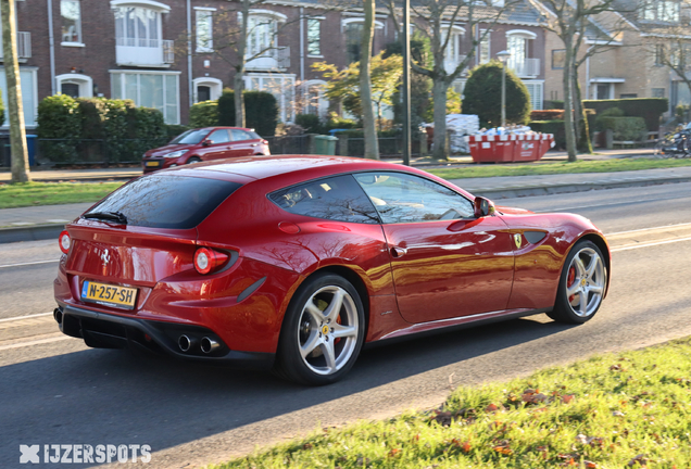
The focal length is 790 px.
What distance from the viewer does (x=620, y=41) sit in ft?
217

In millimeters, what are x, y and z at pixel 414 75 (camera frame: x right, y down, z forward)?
(3391, -7823, 39031)

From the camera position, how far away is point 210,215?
4.65 meters

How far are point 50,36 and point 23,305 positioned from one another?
32.4 metres

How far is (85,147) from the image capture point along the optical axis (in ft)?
94.6

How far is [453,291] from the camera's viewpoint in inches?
218

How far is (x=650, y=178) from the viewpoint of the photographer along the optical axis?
23.4 meters

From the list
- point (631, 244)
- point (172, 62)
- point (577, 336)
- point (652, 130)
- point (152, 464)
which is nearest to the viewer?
point (152, 464)

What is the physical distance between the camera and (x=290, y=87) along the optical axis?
1655 inches

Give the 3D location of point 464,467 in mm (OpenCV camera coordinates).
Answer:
(517, 1013, 3451)

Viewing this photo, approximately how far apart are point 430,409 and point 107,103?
1086 inches

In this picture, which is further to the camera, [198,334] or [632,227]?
[632,227]

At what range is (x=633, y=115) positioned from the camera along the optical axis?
52.3 m

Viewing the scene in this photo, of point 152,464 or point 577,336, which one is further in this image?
point 577,336

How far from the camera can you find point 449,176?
2266cm

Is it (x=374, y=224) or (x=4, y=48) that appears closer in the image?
(x=374, y=224)

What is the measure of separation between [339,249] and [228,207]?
0.72 metres

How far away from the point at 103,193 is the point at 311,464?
1550 centimetres

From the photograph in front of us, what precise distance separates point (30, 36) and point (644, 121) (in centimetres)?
3592

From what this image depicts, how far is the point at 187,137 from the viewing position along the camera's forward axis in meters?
25.6

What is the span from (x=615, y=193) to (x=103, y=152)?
1839 cm

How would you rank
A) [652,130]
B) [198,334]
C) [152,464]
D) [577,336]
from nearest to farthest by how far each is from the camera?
[152,464]
[198,334]
[577,336]
[652,130]

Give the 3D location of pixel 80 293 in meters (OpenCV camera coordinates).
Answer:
(-1.66, 0.37, 4.97)
